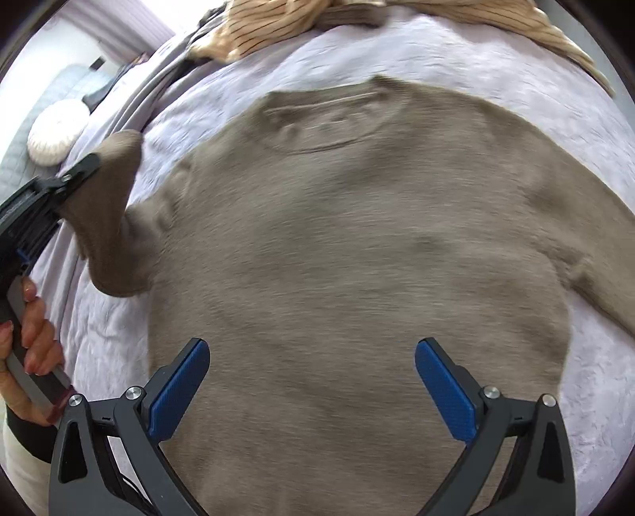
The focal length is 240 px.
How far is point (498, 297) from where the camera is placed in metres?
0.138

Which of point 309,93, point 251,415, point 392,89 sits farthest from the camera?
point 309,93

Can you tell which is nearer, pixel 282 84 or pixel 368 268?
pixel 368 268

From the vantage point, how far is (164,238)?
239 mm

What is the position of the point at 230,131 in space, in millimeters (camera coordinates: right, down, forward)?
(-100, -170, 251)

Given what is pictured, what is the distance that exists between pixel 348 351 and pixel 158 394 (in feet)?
0.400

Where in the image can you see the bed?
(496, 72)

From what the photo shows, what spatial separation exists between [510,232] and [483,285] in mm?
51

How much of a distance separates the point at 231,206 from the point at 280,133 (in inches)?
3.69

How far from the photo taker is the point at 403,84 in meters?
0.179

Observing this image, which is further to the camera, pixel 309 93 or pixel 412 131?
pixel 309 93

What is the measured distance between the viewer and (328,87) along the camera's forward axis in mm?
222

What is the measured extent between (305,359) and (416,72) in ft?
1.016

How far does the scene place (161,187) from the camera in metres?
0.277

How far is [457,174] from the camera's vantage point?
161mm

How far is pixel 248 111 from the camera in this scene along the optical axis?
0.793ft

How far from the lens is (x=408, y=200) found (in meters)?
0.170

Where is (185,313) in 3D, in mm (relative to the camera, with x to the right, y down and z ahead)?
(-114, 37, 198)
